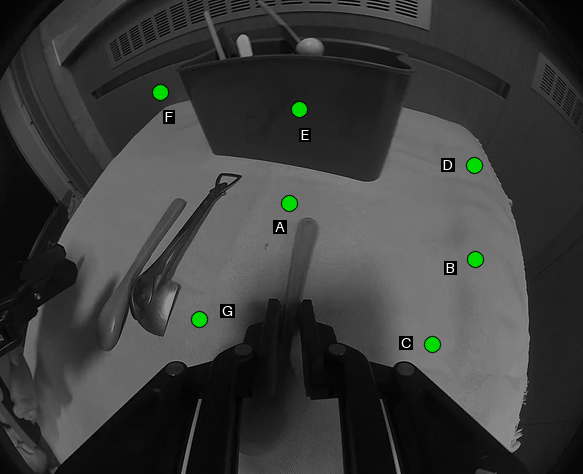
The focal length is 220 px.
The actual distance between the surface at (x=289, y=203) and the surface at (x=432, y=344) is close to 14.4 centimetres.
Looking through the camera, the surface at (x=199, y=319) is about 13.0 centimetres away.
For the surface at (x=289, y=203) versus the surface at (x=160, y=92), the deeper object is the surface at (x=160, y=92).
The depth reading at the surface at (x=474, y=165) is 18.2 centimetres.
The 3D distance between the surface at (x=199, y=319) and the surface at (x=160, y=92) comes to 45.6 centimetres.
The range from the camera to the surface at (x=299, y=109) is 14.1 centimetres.
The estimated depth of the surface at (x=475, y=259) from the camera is 12.9 centimetres.
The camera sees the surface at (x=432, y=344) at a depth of 10.8 centimetres.
